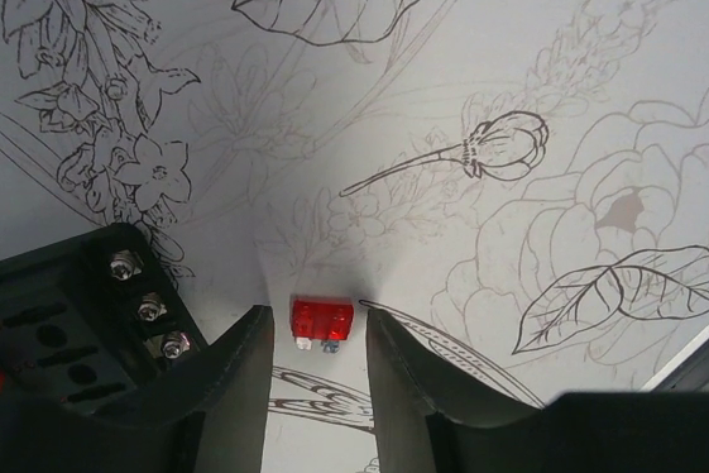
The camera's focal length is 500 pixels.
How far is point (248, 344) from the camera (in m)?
0.111
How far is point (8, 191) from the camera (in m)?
0.134
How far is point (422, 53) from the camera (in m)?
0.117
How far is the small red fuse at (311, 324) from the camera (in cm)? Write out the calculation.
Physical size ≈ 1.8 cm
Opposite edges: (290, 323), (350, 326)
Apparent size = sqrt((350 - 290)^2 + (326 - 323)^2) = 60 px
Distance from the camera = focal length * physical size / apparent size = 500 * 1.8 / 60 = 15.0 cm
